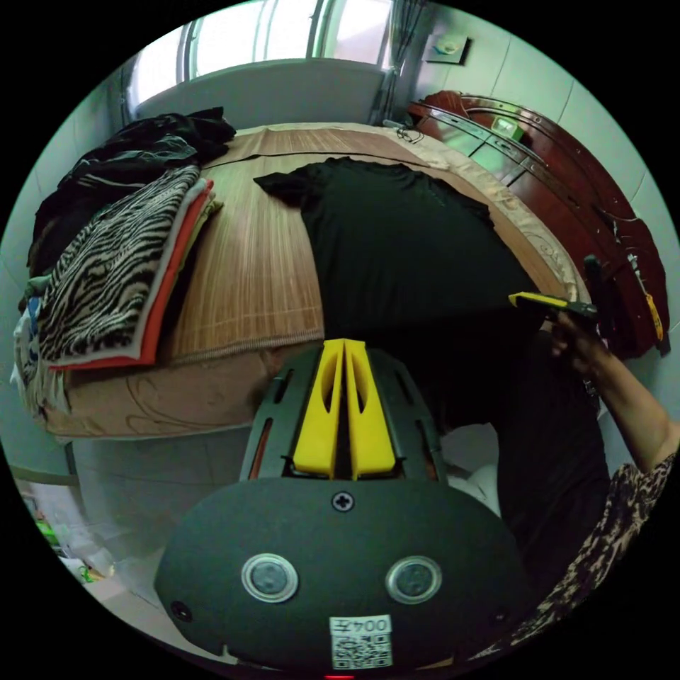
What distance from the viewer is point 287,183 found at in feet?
1.262

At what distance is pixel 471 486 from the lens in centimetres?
31.1

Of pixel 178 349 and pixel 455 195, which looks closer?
pixel 178 349

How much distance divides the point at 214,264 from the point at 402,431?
378 mm

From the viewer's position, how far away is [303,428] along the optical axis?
0.071m

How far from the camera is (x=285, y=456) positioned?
62 mm

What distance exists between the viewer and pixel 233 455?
0.696 metres

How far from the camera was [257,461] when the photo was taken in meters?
0.062

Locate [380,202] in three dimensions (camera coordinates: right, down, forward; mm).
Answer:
(95, -363, 424)

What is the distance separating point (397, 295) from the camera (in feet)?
0.988

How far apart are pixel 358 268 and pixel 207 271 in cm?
26.3

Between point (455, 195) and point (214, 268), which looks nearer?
point (214, 268)

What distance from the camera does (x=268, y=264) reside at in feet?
0.989

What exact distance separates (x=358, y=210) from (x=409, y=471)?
1.607ft

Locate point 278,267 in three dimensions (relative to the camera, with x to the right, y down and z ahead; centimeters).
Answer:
(-10.5, -12.9, 30.2)

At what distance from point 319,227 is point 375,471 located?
40.8cm

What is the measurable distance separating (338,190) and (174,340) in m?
0.498

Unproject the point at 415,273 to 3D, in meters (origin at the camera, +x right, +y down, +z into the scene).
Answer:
(0.128, -0.131, 0.328)

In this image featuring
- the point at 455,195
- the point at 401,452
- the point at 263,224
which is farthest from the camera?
the point at 455,195

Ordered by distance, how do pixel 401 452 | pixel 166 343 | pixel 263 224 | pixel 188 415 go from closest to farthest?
1. pixel 401 452
2. pixel 166 343
3. pixel 188 415
4. pixel 263 224

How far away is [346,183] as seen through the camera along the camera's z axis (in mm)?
451

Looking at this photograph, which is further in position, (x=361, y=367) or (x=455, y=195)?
(x=455, y=195)

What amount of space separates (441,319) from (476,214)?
0.531 m
